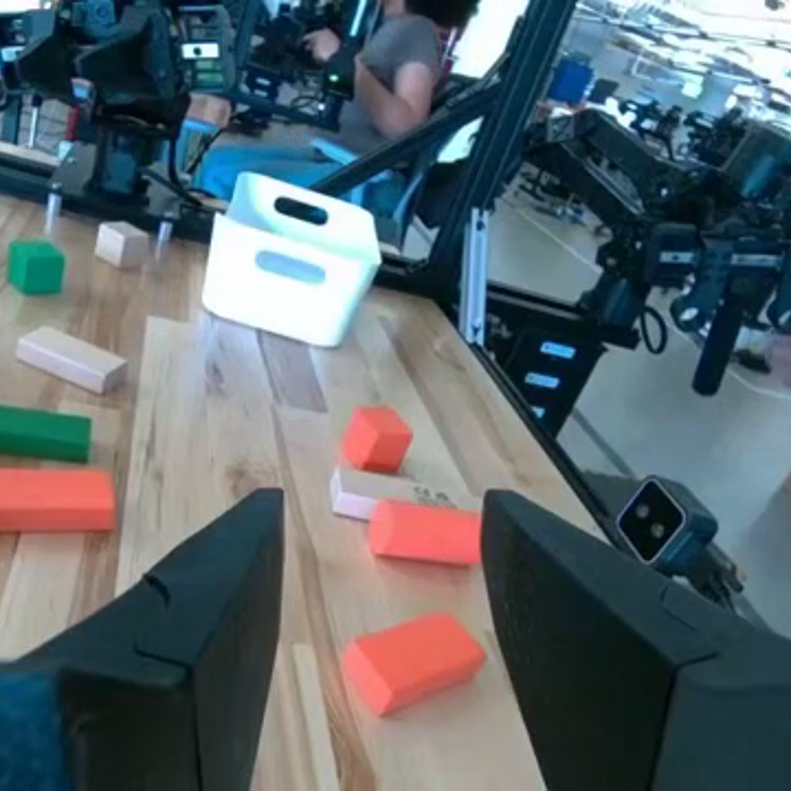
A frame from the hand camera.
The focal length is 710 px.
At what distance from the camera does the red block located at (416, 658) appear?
31.0 cm
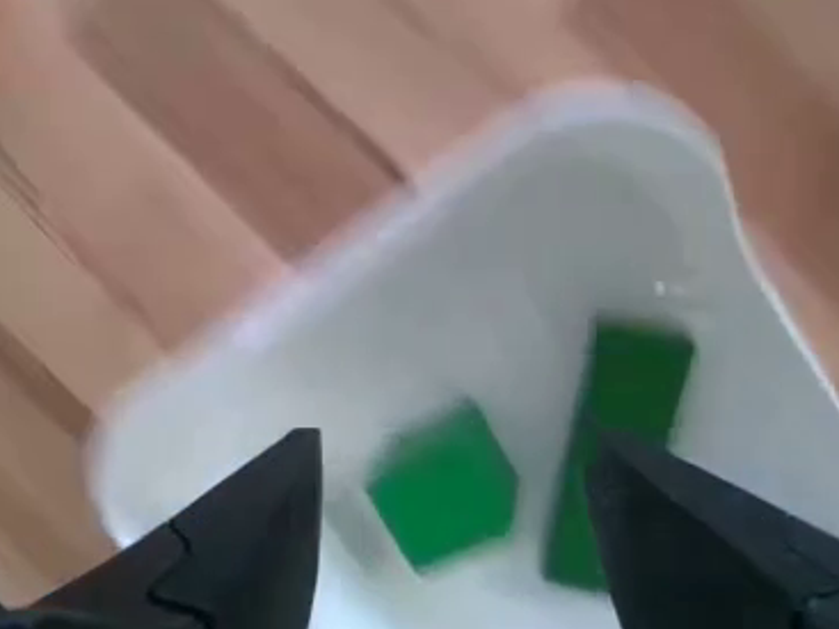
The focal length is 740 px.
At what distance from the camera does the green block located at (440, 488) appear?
20.2 cm
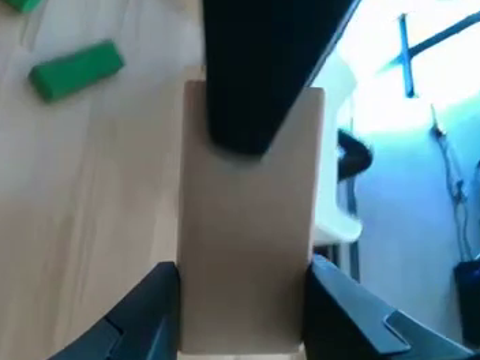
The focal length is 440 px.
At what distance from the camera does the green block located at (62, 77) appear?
31.6 cm
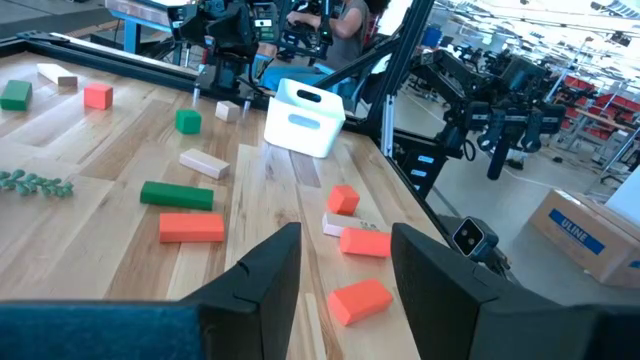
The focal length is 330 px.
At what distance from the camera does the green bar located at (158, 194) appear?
35.3 cm
